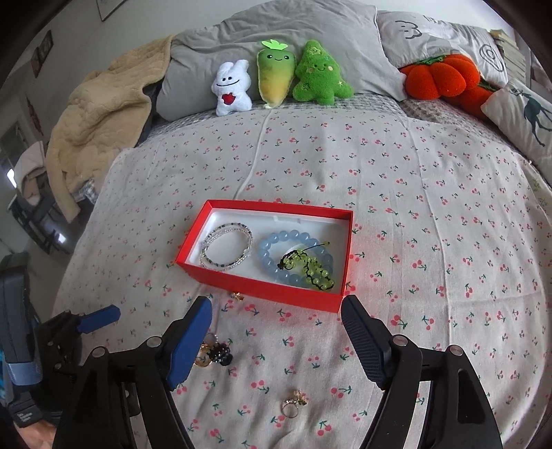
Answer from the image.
Query: How far is the spot at (273,225) from where the picture was taken? Measure in cm. A rough figure will do. Use a full sentence.
Result: The depth of the spot at (273,225) is 24 centimetres.
Query: Give the depth of the spot at (404,194) relative to the camera. Measure in cm. A rough figure will do. Use a full sentence.
Result: The z-distance from the camera to the spot at (404,194) is 27 centimetres.
Query: In this picture, how far from the camera is the spot at (377,130)? Measure in cm. A rough figure will do. Use a full sentence.
Result: The depth of the spot at (377,130) is 33 centimetres.
Query: If I'm looking through this camera, how far away is the spot at (444,320)? Measure in cm. A rough figure will do. Use a full sentence.
Result: From the viewpoint of this photo, the spot at (444,320) is 16 centimetres away.
